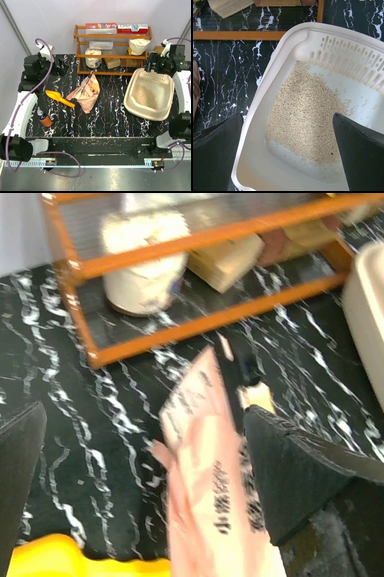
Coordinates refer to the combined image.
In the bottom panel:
**Question:** Which is in closer range of the fingertips, the scoop at (74, 563) or the bag at (212, 505)?
**Answer:** the bag

**Question:** How far do I need to slide sideways to line up with the shelf rack at (233, 232)?
**Answer:** right 10.7 cm

**Question:** Along the line the hand is pointing, how far ahead of the fingertips does the shelf rack at (233, 232) lie?
**Answer:** 32.0 cm

